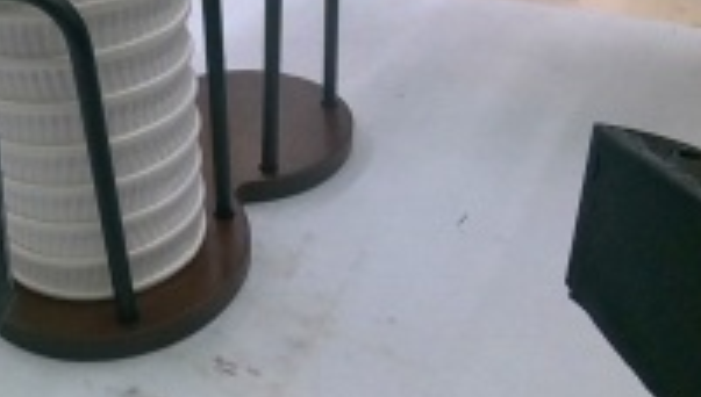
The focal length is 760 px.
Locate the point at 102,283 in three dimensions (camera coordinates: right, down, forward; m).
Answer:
(-0.084, 0.029, 0.247)

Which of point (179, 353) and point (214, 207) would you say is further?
point (214, 207)

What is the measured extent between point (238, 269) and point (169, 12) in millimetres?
100

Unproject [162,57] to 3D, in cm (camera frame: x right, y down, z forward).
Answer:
(-5.7, -4.3, 22.3)

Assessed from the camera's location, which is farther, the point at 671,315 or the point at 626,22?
the point at 626,22

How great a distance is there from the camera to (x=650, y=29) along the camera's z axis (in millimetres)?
508

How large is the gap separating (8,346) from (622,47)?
38.9cm

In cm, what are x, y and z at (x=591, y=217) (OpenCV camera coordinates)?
(3.1, 0.2, 10.8)

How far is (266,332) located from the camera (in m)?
0.264

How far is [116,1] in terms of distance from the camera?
19.9 centimetres

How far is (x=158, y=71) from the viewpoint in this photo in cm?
22.3

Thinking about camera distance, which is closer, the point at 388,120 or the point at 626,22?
the point at 388,120

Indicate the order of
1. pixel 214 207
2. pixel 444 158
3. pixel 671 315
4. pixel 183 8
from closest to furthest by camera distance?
1. pixel 671 315
2. pixel 183 8
3. pixel 214 207
4. pixel 444 158

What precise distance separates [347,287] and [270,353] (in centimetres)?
4.4

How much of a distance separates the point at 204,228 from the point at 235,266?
1.9 cm

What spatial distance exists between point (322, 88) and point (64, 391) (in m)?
0.197

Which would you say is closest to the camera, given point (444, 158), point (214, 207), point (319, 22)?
point (214, 207)

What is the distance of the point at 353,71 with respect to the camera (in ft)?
1.437

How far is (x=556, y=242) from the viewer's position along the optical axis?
318mm

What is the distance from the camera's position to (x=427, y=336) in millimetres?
269

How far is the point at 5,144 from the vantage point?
21.9 centimetres

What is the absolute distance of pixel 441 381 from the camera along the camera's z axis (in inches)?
9.96

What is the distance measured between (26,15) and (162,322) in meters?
0.110
